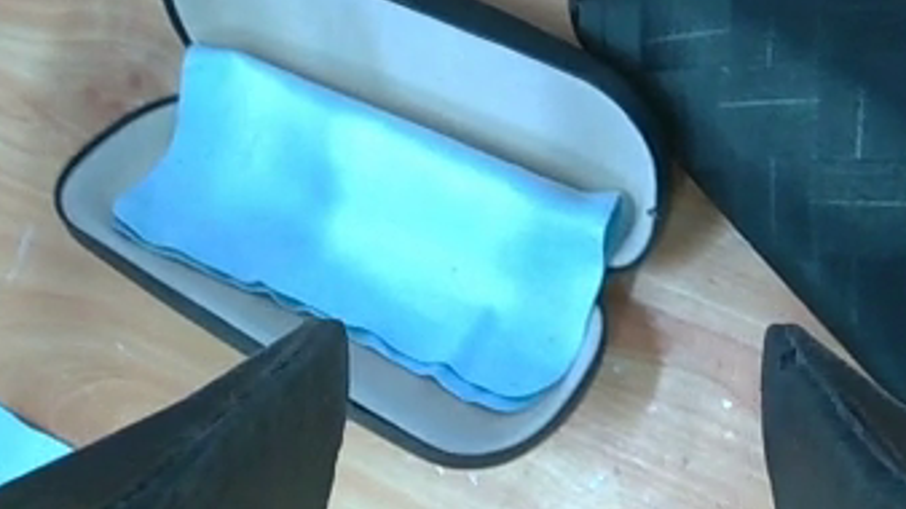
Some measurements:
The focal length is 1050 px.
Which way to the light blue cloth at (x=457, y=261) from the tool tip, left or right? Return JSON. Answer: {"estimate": "left"}
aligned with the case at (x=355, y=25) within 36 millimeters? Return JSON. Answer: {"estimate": false}
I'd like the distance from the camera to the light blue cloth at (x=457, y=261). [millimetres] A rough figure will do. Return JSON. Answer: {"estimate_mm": 269}
